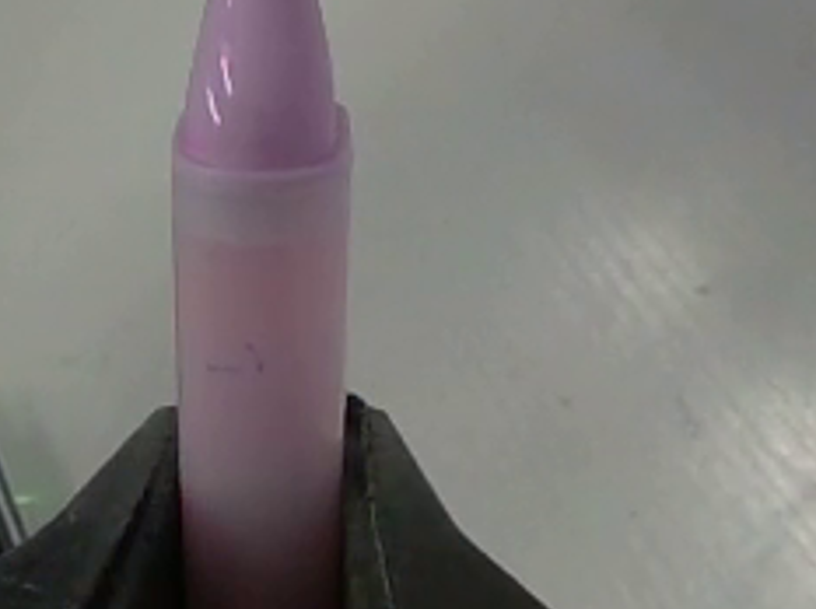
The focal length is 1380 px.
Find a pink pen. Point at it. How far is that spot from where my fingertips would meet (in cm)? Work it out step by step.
Where the fingertips would meet: pixel (269, 436), depth ≈ 14.9 cm
Pink pen: pixel (264, 141), depth ≈ 10.2 cm
Forward = object depth − fingertip depth = 10.2 − 14.9 = -4.7 cm
Right of the fingertips ≈ 0.1 cm
Down from the fingertips ≈ -2.8 cm
Total distance = √(forward² + right² + down²) = √((-4.7)² + 0.1² + (-2.8)²) = 5.5 cm
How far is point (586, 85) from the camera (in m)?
0.373
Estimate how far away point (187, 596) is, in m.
0.115
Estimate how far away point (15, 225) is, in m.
0.548
